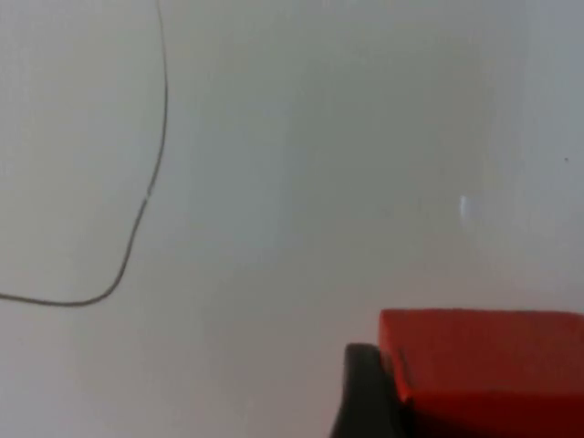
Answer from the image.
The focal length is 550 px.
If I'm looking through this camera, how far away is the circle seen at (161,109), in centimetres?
14.9 centimeters or so.
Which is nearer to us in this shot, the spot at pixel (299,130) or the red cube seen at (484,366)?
The red cube seen at (484,366), it seems.
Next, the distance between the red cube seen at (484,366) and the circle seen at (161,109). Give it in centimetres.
About 10.2 centimeters, straight-line.
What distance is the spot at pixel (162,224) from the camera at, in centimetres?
It's roughly 15.2 centimeters from the lens.
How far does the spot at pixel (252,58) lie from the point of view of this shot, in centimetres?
Its depth is about 14.6 centimeters.
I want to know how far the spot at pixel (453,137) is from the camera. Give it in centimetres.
14.3 centimeters from the camera.
